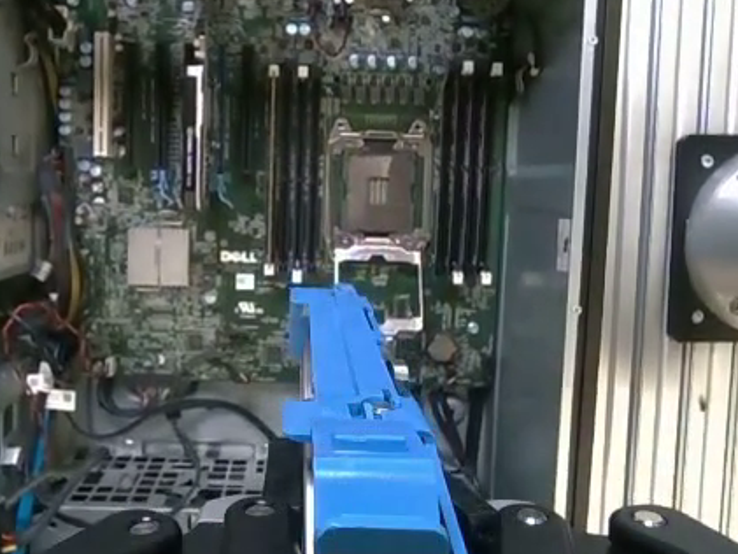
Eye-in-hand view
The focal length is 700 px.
If you stretched a string from the spot at (104, 362) straight to the motherboard at (263, 162), how long would it be?
18.9 cm
If you stretched a string from the spot at (507, 325) straight to the spot at (568, 241), how long would it be?
12.3 cm
If you stretched a string from the spot at (48, 186) straight to the spot at (335, 251), how long would it be?
20.1 cm
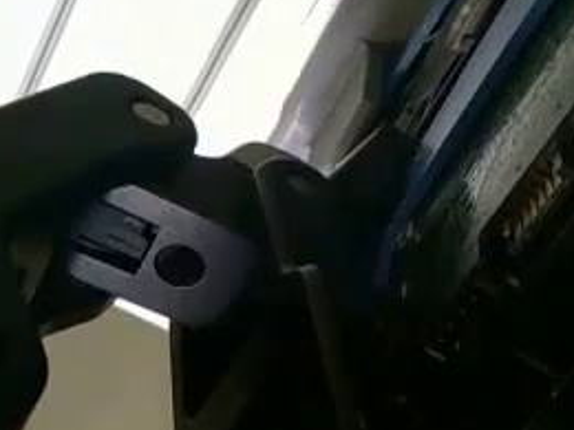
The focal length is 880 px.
If you stretched a string from the spot at (378, 164) straight to the spot at (506, 29), how long would it be?
2.9 cm
If you stretched a string from the spot at (533, 84) straight to the spot at (56, 47), how long would it be?
16.2 cm
If you stretched a string from the spot at (171, 9) straight to the spot at (71, 303), how long would it be?
14.3 cm
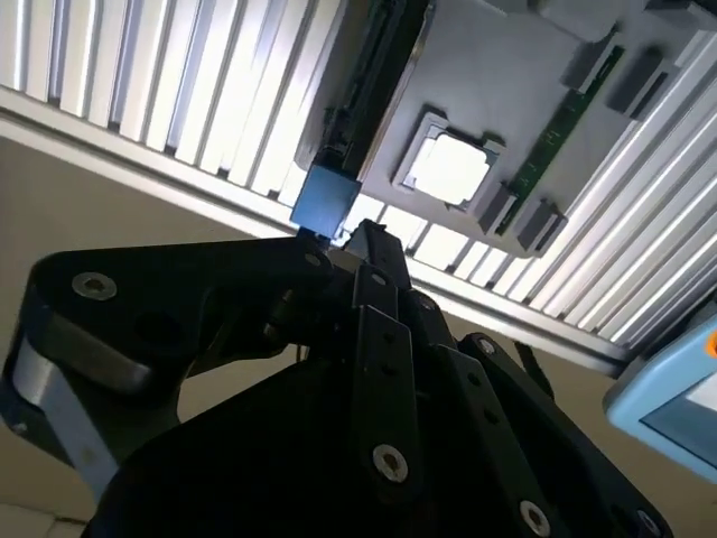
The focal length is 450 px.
If you stretched a string from the disk at (324, 202) straight to the spot at (253, 31), how long would it be?
17.3 cm
If you stretched a string from the spot at (701, 135) straight to the spot at (100, 137), how long would it be?
42.9 cm
If you stretched a string from the spot at (301, 28) straight to the spot at (708, 152), how long would it be?
30.0 cm
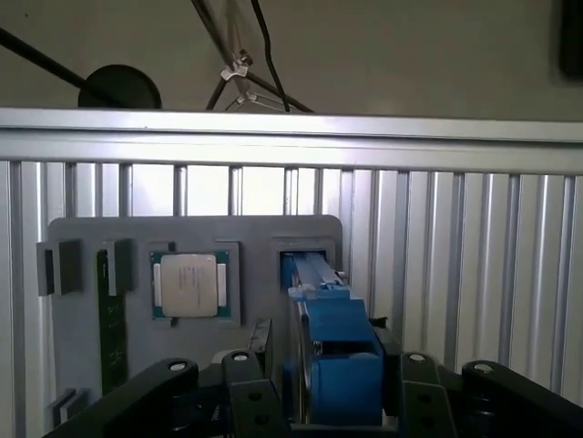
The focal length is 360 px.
If you stretched a string from the spot at (69, 239) straight to the disk at (336, 350), how long would it be?
21.3 cm
If you stretched a string from the spot at (71, 303) straight to the spot at (307, 352), how long would it be?
21.1 cm
If you stretched a string from the spot at (77, 32) straight to the spot at (124, 211), how long would it be?
111.6 cm
